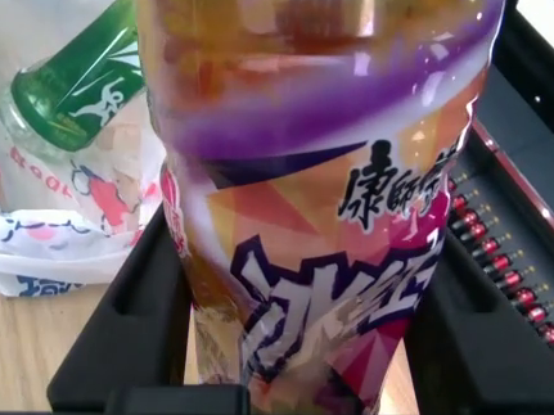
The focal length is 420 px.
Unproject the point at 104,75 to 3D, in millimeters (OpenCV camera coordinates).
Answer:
(-118, -91, 284)

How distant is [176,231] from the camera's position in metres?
0.09

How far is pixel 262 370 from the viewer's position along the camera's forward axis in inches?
3.60

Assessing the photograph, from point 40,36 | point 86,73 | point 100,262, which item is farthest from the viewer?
point 40,36

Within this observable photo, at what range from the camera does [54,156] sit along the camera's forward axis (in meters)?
0.31

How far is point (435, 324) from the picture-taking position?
83mm

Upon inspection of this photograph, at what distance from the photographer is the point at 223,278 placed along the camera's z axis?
8.2 cm

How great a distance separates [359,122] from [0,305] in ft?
0.73

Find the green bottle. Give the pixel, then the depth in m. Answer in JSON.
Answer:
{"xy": [76, 89], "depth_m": 0.285}

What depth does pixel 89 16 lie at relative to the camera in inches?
13.47

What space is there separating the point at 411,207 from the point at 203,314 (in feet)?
0.17

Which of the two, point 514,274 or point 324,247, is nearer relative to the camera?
point 324,247

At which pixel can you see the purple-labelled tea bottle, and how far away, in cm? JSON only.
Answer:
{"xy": [314, 193], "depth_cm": 6.9}

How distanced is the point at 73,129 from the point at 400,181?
289mm

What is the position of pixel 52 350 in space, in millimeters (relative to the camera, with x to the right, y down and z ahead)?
(-122, 78, 225)

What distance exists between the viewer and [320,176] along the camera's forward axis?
68 mm

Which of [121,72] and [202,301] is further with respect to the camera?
[121,72]

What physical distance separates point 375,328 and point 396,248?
0.02 meters

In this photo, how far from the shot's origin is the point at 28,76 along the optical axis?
29.0cm
